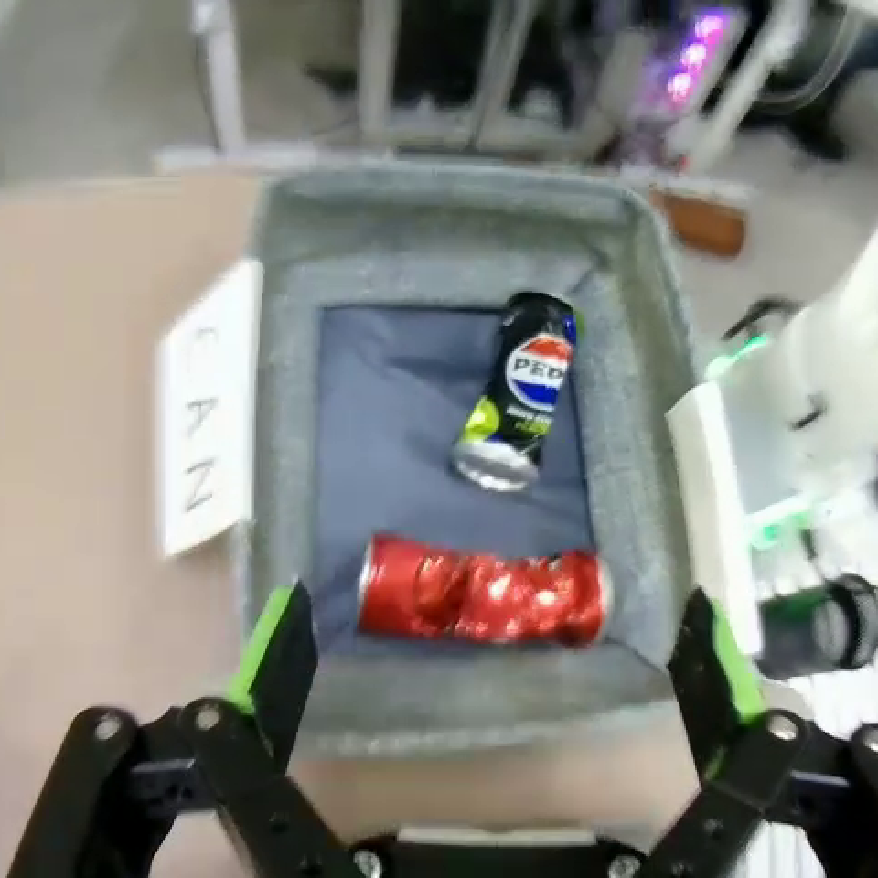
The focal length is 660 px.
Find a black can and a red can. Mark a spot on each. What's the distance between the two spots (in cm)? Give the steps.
Black can: at (500, 447), depth: about 34.3 cm
Red can: at (421, 589), depth: about 31.4 cm
Gap across the image: about 7.9 cm
Depth gap = 34.3 - 31.4 = 2.9 cm
Straight-line distance = sqrt(gap across the image^2 + depth gap^2) = sqrt(7.9^2 + 2.9^2) = 8.4 cm
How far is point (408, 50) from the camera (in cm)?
132.7
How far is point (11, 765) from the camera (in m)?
0.283
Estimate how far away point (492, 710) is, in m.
0.304
